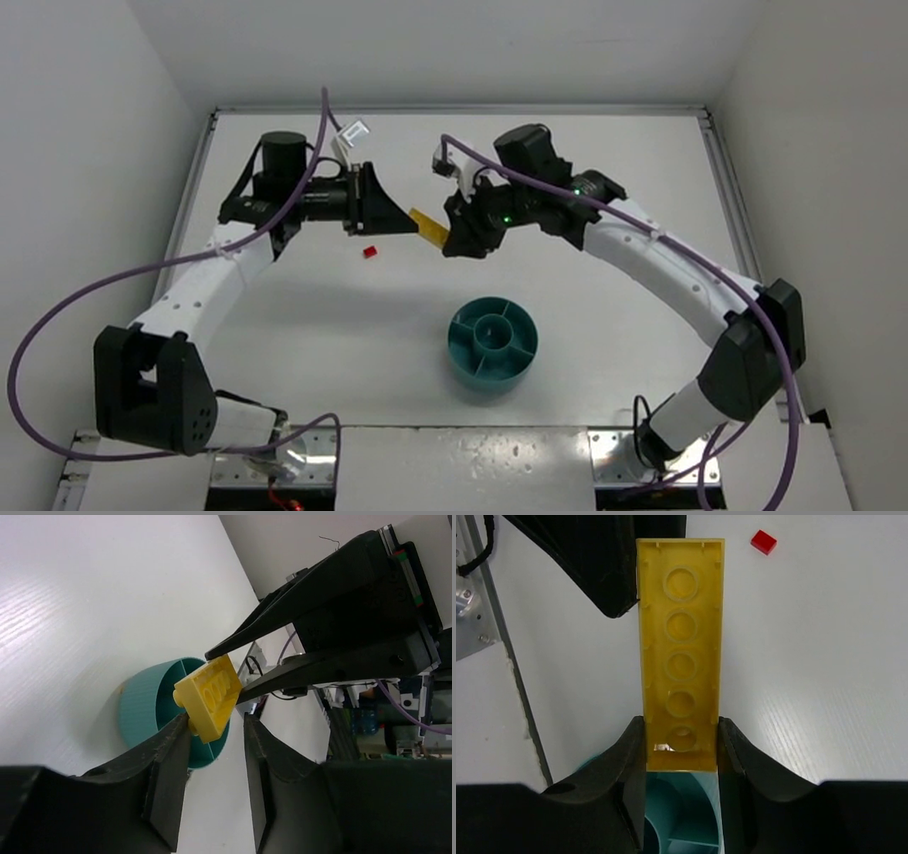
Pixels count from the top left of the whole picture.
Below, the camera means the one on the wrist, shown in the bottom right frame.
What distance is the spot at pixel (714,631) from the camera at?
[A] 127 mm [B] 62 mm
[A]
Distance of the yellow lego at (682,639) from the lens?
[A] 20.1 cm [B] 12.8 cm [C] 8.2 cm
[B]
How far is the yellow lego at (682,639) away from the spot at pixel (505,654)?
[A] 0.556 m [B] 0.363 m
[B]
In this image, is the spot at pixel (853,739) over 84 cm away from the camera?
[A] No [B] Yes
[A]
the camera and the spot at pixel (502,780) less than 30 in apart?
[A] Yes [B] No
[A]
